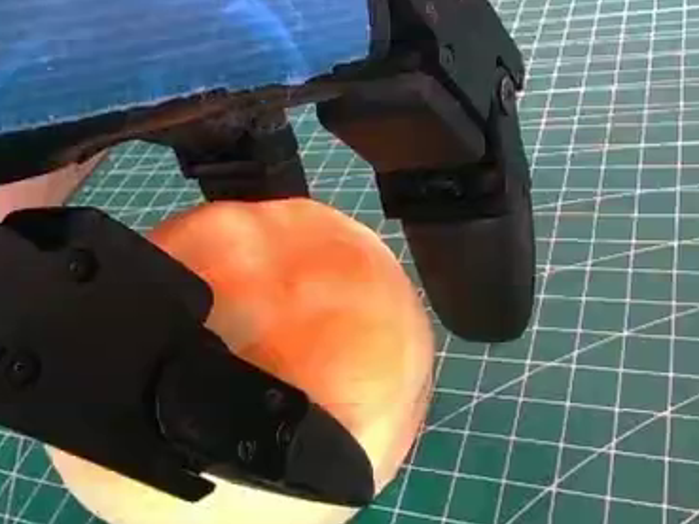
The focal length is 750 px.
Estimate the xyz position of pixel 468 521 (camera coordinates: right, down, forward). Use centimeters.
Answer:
(2.2, 4.8, 14.1)

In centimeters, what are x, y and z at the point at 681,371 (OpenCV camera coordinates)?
(6.7, 2.2, 15.1)

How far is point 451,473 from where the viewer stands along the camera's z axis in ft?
0.488

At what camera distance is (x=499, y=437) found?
0.497 ft

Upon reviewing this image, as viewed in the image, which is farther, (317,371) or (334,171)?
(334,171)

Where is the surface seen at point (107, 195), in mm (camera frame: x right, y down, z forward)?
(-86, -24, 262)

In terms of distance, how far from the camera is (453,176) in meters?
0.125

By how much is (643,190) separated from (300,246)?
4.09 inches

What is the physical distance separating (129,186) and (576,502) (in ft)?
0.615

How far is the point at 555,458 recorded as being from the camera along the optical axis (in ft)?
0.475

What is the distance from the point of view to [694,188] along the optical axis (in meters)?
0.186

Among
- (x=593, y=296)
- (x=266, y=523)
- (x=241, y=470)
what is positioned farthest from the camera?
(x=593, y=296)

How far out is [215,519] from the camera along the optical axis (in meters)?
0.121

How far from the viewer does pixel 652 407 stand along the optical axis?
0.147m

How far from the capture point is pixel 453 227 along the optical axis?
129 millimetres

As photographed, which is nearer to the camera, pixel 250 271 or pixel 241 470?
pixel 241 470

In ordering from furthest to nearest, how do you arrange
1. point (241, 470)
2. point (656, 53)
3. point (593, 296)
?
point (656, 53) → point (593, 296) → point (241, 470)

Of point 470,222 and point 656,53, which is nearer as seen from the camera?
point 470,222

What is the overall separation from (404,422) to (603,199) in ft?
0.316

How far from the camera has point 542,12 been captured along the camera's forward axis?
0.274 m

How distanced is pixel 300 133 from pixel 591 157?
0.101m

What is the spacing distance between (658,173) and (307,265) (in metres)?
0.111
